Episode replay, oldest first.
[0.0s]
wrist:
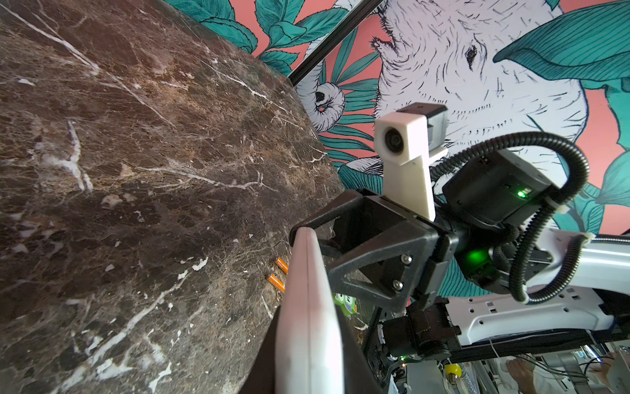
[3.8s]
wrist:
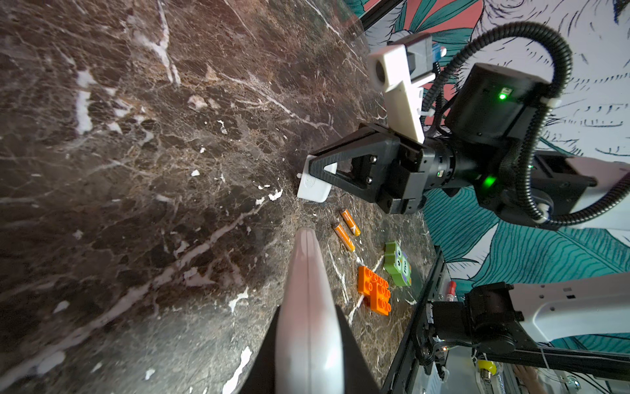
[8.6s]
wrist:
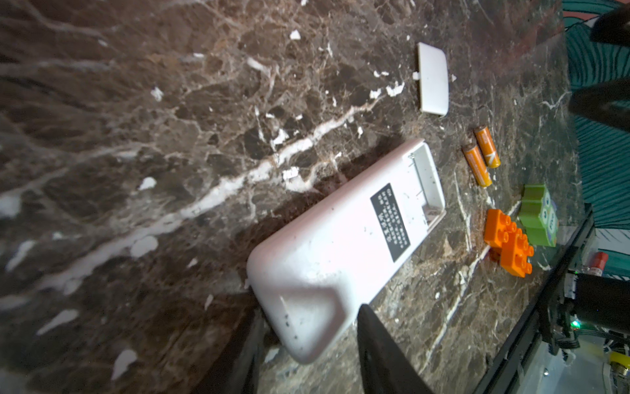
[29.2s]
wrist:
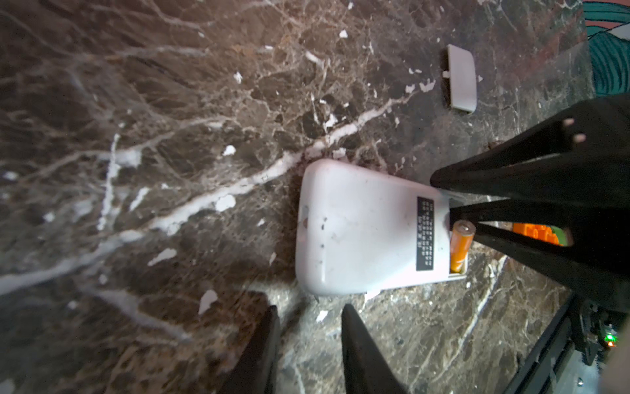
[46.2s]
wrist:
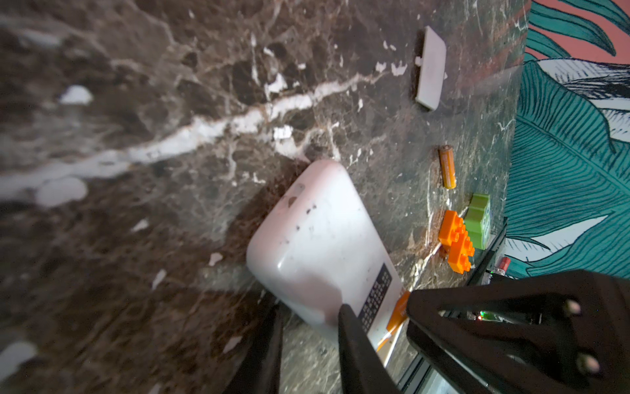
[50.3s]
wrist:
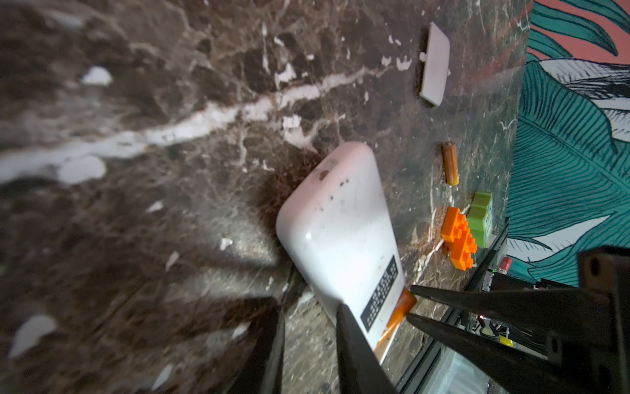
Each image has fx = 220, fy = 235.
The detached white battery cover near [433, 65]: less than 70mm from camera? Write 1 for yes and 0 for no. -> 0
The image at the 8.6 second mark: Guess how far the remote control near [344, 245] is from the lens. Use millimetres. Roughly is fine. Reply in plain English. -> About 99mm from the camera.
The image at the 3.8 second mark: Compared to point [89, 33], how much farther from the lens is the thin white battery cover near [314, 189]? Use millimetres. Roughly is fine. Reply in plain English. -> By about 103mm.
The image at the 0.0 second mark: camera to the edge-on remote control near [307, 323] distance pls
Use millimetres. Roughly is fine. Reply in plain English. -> It's 53mm away.
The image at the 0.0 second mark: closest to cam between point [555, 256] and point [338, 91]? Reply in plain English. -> Point [555, 256] is in front.
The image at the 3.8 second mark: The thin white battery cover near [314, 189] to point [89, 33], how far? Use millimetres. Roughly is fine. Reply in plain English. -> It comes to 200mm.
